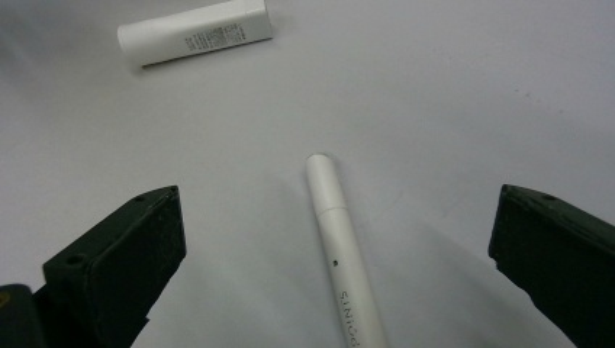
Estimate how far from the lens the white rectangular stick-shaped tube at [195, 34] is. around 18.4 cm
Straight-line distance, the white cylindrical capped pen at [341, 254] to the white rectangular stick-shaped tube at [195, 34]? around 15.4 cm
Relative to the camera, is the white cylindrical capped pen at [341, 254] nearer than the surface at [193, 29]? yes
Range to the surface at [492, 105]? around 14.7 cm
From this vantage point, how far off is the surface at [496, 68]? around 15.7 cm
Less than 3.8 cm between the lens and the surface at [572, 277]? no
